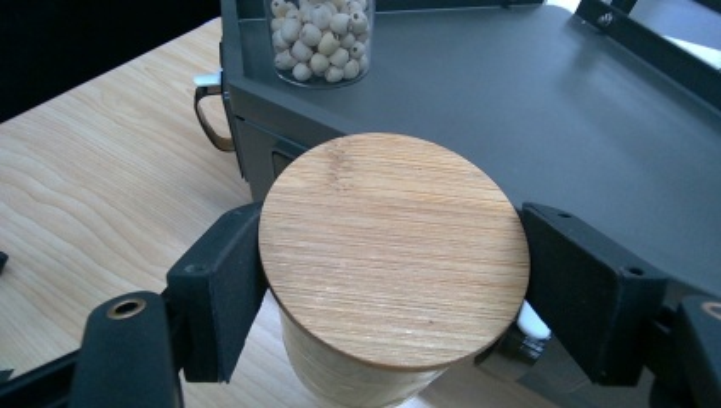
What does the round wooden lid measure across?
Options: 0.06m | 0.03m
0.06m

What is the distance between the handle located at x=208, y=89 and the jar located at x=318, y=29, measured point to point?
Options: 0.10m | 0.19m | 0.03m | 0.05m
0.10m

